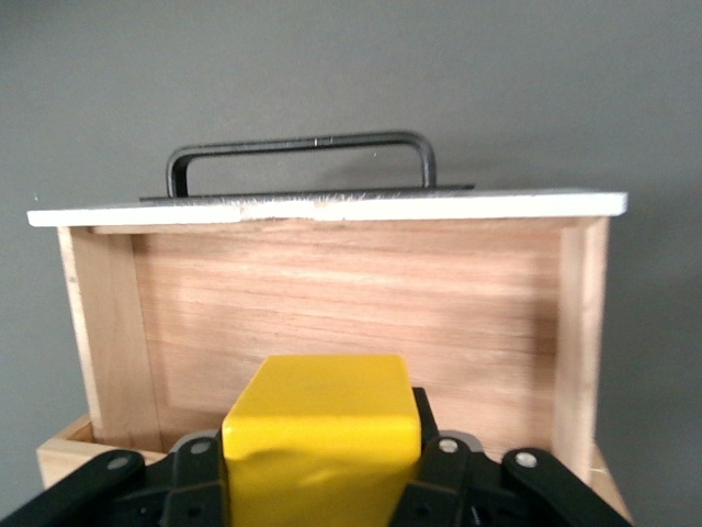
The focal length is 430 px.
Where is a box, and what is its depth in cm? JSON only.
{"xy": [478, 286], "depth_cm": 26.0}
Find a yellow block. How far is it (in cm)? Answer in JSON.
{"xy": [323, 430], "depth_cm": 10.9}
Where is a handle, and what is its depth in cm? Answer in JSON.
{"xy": [177, 172], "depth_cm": 25.6}
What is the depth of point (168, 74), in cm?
39.2
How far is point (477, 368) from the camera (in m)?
0.27
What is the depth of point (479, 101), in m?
0.35
